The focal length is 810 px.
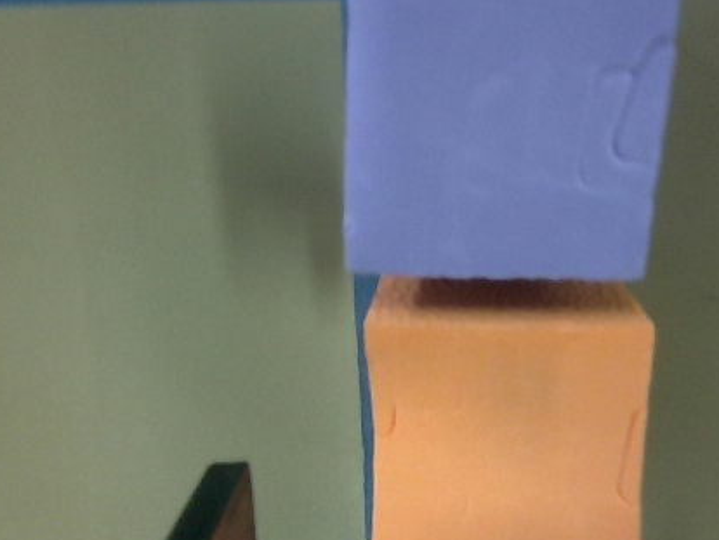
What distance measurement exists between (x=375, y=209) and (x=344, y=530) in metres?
0.123

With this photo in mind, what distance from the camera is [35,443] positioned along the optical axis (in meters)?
0.245

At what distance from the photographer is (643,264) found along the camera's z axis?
0.148m

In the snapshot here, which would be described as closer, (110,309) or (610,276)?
(610,276)

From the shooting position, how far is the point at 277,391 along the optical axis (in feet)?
0.757

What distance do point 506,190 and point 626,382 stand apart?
0.045 meters

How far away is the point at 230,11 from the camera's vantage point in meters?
0.209

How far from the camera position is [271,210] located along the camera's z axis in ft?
0.719

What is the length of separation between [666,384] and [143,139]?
0.506ft

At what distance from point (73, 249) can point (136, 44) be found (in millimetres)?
58

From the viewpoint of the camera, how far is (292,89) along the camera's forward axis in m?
0.211

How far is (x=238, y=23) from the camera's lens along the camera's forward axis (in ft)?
0.686

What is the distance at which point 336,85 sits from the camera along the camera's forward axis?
209 millimetres

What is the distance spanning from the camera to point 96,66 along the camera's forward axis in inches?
8.53

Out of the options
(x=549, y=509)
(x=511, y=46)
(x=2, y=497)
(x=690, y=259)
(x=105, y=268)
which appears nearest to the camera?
(x=511, y=46)

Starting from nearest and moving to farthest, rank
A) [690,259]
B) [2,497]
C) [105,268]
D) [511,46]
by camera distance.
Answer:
[511,46], [690,259], [105,268], [2,497]

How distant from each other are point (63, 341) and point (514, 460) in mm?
137

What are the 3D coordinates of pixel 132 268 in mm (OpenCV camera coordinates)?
(-61, 0, 228)

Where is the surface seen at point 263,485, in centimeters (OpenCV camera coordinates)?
(-2.8, 6.2, 23.8)

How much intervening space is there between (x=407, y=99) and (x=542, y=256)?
1.50 inches

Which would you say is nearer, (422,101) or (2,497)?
(422,101)

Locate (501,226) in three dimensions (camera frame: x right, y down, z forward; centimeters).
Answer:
(2.6, -0.8, 15.0)

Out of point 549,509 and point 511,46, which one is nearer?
point 511,46
